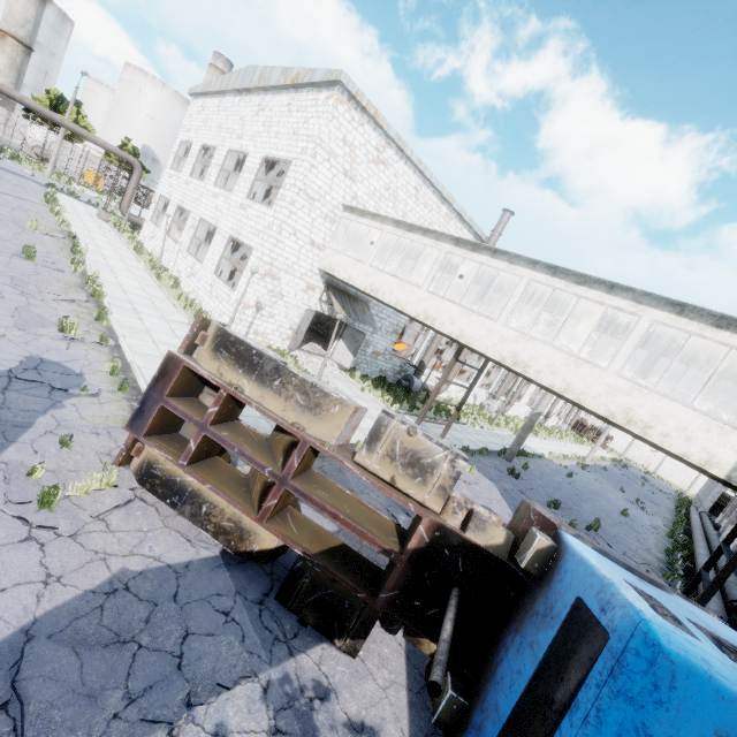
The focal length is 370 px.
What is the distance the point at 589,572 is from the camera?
351 cm

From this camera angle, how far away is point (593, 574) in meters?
3.44

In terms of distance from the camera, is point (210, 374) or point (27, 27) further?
point (27, 27)

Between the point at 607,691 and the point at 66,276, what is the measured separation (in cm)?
1736

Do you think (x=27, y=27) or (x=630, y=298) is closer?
(x=630, y=298)

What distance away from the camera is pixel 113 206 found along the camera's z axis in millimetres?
39406

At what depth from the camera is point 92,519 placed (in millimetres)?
5043

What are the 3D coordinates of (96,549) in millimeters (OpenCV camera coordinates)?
(-3464, 2307, 4688)

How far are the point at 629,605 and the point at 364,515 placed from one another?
3329 mm

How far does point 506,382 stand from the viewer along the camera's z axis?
34.3 meters

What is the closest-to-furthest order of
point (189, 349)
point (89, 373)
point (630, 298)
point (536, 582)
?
point (536, 582)
point (189, 349)
point (89, 373)
point (630, 298)

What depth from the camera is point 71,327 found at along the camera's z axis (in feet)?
31.0

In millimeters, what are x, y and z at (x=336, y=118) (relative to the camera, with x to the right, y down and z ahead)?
(-1265, -10004, 14719)

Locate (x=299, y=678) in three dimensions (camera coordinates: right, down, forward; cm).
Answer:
(-83, 375, 445)

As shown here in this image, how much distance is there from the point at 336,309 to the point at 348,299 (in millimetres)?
1635

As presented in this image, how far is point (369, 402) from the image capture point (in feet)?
57.9

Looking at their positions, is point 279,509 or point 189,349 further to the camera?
point 189,349

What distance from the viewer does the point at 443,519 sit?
16.4 feet

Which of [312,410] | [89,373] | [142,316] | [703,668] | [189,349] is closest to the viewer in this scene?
[703,668]

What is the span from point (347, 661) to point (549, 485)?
18.5 meters

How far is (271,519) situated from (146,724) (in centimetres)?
233

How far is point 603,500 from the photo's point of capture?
23.7m

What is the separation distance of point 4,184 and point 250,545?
30.4m
